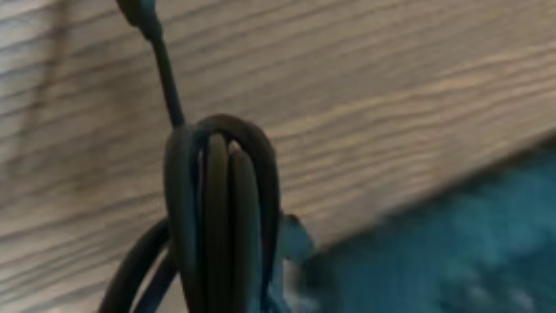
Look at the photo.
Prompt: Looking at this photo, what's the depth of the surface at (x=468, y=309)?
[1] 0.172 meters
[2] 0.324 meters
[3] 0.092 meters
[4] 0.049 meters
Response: 3

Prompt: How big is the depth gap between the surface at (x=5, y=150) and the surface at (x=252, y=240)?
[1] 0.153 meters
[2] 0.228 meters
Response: 1

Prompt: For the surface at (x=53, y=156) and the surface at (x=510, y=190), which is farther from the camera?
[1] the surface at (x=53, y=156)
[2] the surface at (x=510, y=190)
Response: 1

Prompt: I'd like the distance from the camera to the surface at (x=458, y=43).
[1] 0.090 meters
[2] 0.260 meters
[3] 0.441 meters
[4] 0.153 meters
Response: 3

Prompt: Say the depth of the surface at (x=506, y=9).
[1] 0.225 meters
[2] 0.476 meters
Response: 2

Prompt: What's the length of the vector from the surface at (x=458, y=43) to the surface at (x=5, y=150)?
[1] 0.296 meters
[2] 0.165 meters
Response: 1

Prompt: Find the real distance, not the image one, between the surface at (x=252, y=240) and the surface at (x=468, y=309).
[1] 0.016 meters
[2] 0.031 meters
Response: 2

